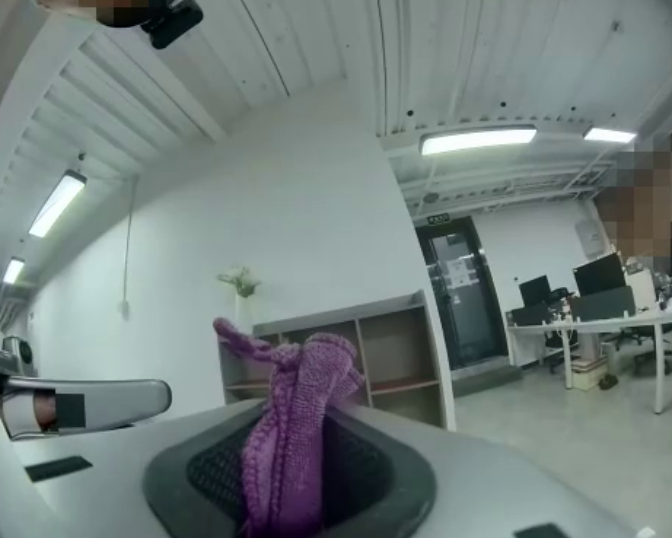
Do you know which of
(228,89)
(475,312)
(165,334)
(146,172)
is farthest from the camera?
(475,312)

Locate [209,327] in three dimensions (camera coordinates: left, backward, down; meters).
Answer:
(0.646, -0.980, 0.297)

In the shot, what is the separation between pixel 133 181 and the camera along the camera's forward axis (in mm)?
1435

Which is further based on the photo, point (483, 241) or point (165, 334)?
point (483, 241)

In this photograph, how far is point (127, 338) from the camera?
1.04 m

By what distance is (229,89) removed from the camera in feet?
3.84

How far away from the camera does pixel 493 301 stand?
3249 millimetres

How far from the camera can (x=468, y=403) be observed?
250.7cm

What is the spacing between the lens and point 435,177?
252.1 centimetres

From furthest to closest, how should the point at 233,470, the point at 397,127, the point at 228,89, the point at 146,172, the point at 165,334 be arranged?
the point at 397,127, the point at 146,172, the point at 228,89, the point at 165,334, the point at 233,470

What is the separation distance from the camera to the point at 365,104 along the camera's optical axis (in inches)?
62.20

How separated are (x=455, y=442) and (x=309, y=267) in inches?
37.17

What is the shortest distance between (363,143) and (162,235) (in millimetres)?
1376

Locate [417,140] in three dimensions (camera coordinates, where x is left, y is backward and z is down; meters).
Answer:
(-0.773, -1.887, -1.173)

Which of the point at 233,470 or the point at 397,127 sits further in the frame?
the point at 397,127

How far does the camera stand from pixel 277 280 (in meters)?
0.99

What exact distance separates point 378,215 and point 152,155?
1897 mm

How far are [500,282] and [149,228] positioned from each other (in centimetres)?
448.5

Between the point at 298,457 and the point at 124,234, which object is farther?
the point at 124,234

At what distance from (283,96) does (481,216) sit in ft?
11.78

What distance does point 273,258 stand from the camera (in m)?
1.02

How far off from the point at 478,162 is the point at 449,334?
2434mm

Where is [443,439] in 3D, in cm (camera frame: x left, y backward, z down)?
(-4.0, -6.1, 5.7)
